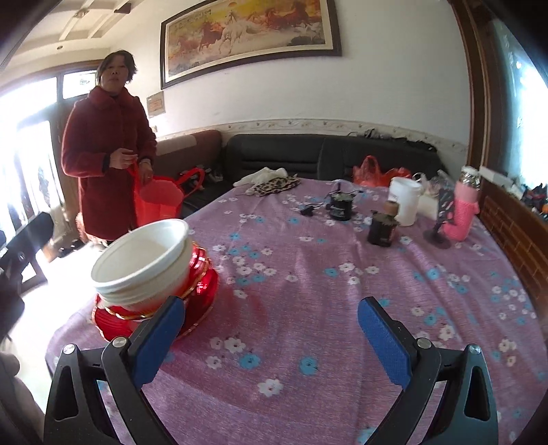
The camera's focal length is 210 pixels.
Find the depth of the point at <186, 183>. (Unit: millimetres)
1399 millimeters.
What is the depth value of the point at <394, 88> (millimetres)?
1159 millimeters.
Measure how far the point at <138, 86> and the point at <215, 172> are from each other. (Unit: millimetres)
1865 millimeters.
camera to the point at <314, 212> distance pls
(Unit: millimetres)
542 millimeters.
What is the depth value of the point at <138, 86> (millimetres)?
1764 millimeters.
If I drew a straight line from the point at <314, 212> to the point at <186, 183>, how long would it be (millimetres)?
1164 millimeters.
